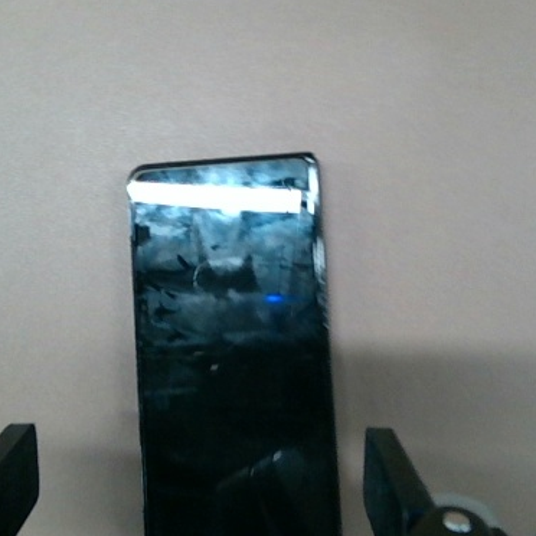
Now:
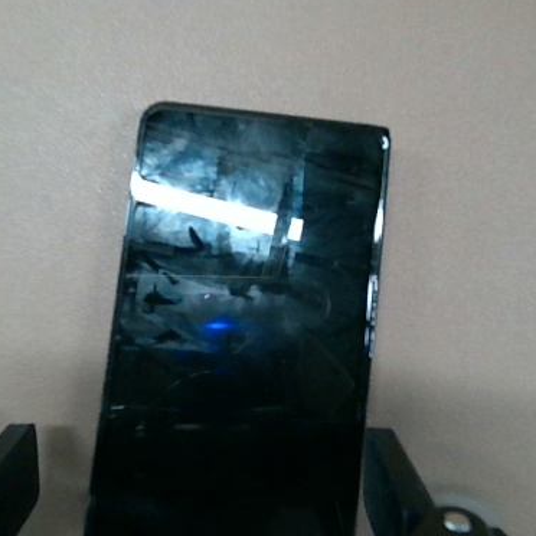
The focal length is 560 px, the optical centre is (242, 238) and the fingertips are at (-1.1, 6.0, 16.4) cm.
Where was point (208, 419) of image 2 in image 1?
[216, 392]
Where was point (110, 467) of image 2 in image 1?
[152, 435]
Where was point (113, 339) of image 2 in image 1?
[137, 345]
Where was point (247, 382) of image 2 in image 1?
[239, 362]
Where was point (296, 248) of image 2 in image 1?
[257, 256]
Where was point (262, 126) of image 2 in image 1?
[217, 169]
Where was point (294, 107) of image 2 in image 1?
[242, 146]
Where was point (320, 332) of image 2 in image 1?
[286, 316]
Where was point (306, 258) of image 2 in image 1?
[266, 262]
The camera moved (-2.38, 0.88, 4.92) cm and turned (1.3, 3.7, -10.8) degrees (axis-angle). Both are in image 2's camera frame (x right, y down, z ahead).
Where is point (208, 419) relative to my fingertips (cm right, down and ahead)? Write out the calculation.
Match in image 1: (216, 392)
Lens distortion: small
With the camera's turn undone = (216, 392) rotated by (-1.3, -3.7, 10.8) degrees = (149, 396)
Shift in x = 149 − 208 = -59 px
Pixels from centre = 149 − 242 = -93 px
Depth = (focal length × move right − pixels from centre × move ahead) / shift = (560 × (-2.38) − (-93) × 4.92) / (-59) = (-1332.8 − (-457.56)) / (-59) = -875.24 / (-59) = 14.8 cm
Right of the camera = (x − centre x) × depth / focal length = (208 − 242) × 14.8 / 560 = -0.9 cm
Down from the camera = (y − centre y) × depth / focal length = (419 − 238) × 14.8 / 560 = 4.8 cm
From the fingertips = (right, down, depth) − fingertips = (-0.9, 4.8, 14.8) − (-1.1, 6.0, 16.4) = (0.2, -1.2, -1.6) cm
Between the fingers? maybe
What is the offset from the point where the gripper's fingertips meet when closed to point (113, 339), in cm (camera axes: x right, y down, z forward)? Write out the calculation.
Match in image 1: (137, 345)
Lens distortion: small
With the camera's turn undone = (137, 345) rotated by (-1.3, -3.7, 10.8) degrees = (79, 334)
Shift in x = 79 − 113 = -34 px
Pixels from centre = 79 − 242 = -163 px
Depth = (focal length × move right − pixels from centre × move ahead) / shift = (560 × (-2.38) − (-163) × 4.92) / (-34) = (-1332.8 − (-801.96)) / (-34) = -530.84 / (-34) = 15.6 cm
Right of the camera = (x − centre x) × depth / focal length = (113 − 242) × 15.6 / 560 = -3.6 cm
Down from the camera = (y − centre y) × depth / focal length = (339 − 238) × 15.6 / 560 = 2.8 cm
From the fingertips = (right, down, depth) − fingertips = (-3.6, 2.8, 15.6) − (-1.1, 6.0, 16.4) = (-2.5, -3.2, -0.8) cm
Between the fingers? no
